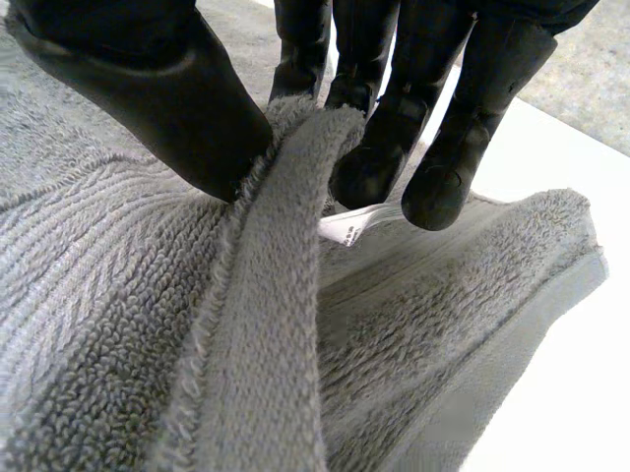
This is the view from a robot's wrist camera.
The range from the camera to point x=612, y=145 is 45.5 cm.
Point x=612, y=145 lies at a distance from point x=576, y=39 of about 13.0 cm.
The distance of point x=545, y=121 from point x=584, y=99 is about 4.9 cm.
Looking through the camera, point x=535, y=117 is about 46.2 cm away.
Out of point x=530, y=106 and point x=511, y=168, the one further from the camera is point x=530, y=106.
The distance separating point x=535, y=117 and point x=530, y=106 is roughly 3.2 cm.
From where the picture was taken, point x=576, y=39 is about 44.0 cm away.
